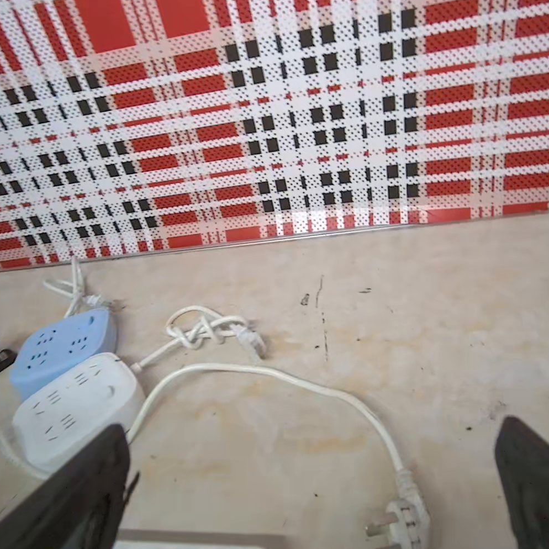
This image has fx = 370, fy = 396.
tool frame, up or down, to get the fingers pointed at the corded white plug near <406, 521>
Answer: down
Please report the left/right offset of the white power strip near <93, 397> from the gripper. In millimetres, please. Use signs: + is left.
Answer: 199
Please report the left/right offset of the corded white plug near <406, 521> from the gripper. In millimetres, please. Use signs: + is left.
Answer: -60
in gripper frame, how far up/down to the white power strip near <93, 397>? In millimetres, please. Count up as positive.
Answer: -198
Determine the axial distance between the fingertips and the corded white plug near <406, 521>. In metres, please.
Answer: 0.063
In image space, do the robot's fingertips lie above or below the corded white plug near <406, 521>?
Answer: above
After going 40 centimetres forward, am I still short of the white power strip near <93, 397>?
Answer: nope
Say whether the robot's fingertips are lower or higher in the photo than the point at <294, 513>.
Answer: higher
